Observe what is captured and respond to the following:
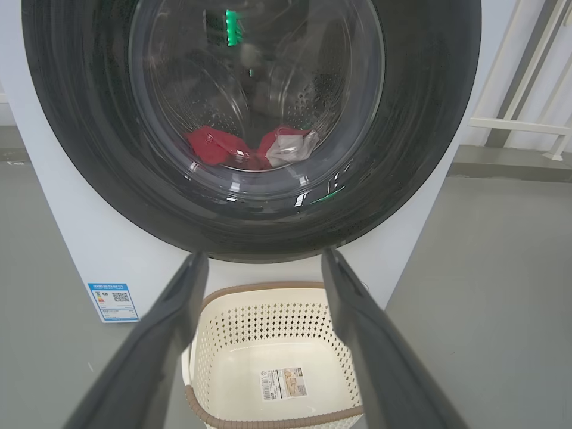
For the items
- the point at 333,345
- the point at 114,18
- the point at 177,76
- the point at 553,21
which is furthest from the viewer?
the point at 553,21

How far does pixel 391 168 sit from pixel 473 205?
2.965 ft

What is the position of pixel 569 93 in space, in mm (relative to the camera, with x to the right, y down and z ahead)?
(1225, -525, 1256)

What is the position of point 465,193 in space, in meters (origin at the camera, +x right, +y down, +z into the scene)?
(0.700, -0.082, 1.176)

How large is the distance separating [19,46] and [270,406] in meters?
0.63

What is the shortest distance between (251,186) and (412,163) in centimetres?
23.6

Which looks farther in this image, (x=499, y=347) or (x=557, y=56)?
(x=557, y=56)

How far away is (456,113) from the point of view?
13.85 inches

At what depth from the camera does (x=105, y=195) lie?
37.7cm

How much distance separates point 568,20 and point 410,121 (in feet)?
4.51

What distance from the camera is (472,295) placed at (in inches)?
30.04

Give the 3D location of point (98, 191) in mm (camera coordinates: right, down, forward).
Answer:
(-250, -30, 375)

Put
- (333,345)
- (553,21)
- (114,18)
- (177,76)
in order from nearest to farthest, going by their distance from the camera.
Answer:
(114,18)
(177,76)
(333,345)
(553,21)

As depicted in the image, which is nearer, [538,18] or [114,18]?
[114,18]

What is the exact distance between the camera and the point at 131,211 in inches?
15.47

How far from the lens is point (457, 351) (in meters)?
0.63

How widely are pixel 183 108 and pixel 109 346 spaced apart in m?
0.49

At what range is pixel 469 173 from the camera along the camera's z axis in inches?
51.08

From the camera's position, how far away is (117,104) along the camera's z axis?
0.34 m

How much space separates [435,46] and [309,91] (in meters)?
0.19

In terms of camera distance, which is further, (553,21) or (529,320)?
(553,21)

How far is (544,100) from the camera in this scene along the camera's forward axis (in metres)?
1.29

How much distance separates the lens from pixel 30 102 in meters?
0.33
